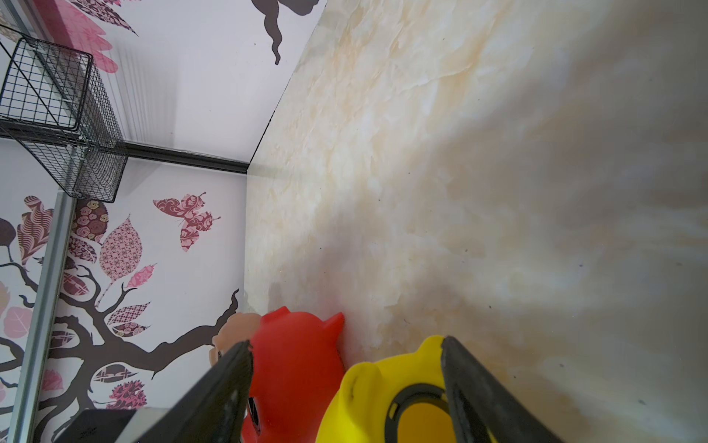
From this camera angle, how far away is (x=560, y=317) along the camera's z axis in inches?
4.71

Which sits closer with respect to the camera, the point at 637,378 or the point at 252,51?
the point at 637,378

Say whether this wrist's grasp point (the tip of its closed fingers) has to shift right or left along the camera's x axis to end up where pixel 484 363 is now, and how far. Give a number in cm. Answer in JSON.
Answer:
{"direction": "right", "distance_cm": 8.3}

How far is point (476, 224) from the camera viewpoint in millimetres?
159

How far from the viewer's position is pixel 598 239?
111mm

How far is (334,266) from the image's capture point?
1.011 ft

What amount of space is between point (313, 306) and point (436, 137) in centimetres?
26.7

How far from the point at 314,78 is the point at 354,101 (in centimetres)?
15.3

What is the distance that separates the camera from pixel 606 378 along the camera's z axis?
105 millimetres

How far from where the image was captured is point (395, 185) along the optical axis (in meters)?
0.23

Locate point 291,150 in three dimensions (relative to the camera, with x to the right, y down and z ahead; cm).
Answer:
(-10.4, -11.4, 48.3)

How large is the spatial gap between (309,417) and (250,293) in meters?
0.54

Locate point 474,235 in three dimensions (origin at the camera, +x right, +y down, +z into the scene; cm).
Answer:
(8.3, 1.3, 16.0)

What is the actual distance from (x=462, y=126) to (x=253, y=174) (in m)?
0.72

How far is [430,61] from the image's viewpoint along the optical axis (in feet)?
0.66

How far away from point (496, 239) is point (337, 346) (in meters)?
0.21

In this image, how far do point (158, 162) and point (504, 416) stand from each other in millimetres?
980

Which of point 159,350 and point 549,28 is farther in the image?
point 159,350

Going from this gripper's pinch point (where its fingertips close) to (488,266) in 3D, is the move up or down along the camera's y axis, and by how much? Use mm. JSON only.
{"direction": "up", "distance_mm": 20}

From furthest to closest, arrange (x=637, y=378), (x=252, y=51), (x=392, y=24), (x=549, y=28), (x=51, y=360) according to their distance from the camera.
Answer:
(x=51, y=360), (x=252, y=51), (x=392, y=24), (x=549, y=28), (x=637, y=378)

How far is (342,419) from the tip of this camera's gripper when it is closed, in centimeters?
4.2

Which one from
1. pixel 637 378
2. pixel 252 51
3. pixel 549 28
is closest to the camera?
pixel 637 378

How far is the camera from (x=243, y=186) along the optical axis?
90.2 centimetres

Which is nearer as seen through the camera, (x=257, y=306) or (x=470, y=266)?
(x=470, y=266)

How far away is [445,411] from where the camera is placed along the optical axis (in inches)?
4.42

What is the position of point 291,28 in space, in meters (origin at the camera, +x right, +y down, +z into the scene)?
(-0.100, -0.326, 0.470)

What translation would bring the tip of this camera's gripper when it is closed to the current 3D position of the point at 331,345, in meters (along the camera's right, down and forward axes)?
(-0.015, 0.077, 0.162)
